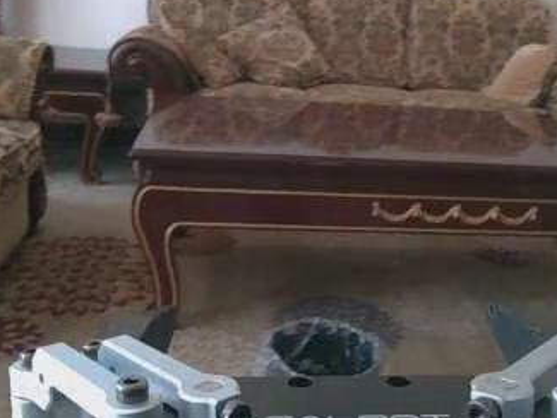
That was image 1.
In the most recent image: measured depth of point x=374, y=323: 1.9 m.
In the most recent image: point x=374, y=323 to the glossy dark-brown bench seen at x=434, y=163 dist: 0.5 m.
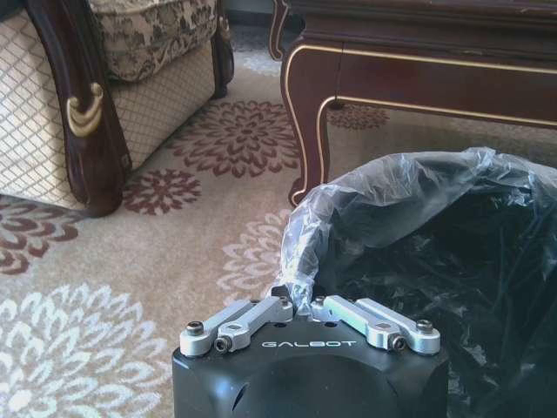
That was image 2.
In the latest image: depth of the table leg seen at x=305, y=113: 0.8 m.
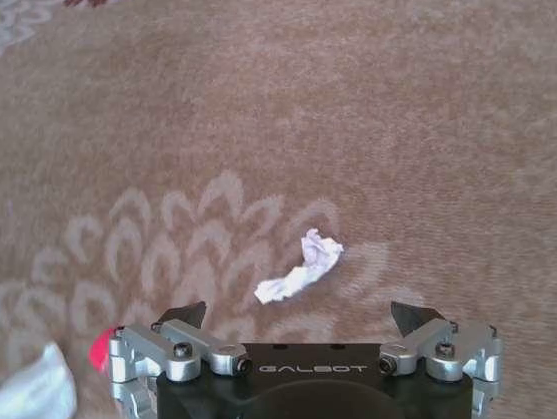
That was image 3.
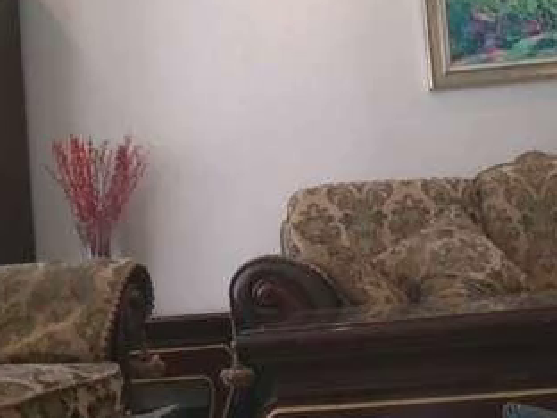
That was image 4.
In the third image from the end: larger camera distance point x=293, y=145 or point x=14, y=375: Point x=293, y=145.
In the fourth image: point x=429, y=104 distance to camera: 3.0 m.
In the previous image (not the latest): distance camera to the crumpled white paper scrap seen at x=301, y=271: 0.3 m.
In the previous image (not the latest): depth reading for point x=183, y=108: 0.4 m.
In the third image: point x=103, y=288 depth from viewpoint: 0.3 m.
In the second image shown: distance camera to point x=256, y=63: 1.9 m.
